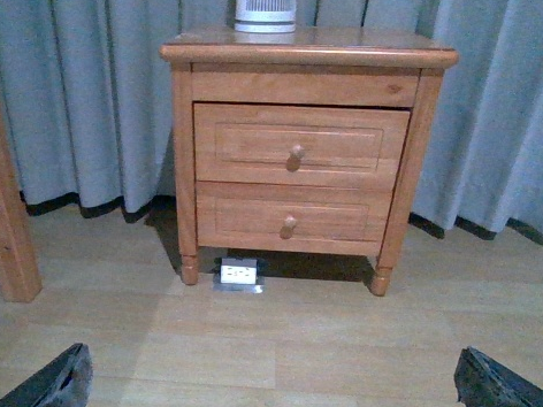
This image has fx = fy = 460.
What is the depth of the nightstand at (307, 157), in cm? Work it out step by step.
True size ≈ 43.4 cm
Endpoints: (175, 150), (420, 164)
Size in the image = √((420 − 175)² + (164 − 150)²) = 245 px
Depth = focal length × true size / size in the image = 460 × 43.4 / 245 = 81.5 cm
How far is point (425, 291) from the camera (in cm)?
103.0
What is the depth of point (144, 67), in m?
1.054
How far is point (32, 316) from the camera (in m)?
0.930
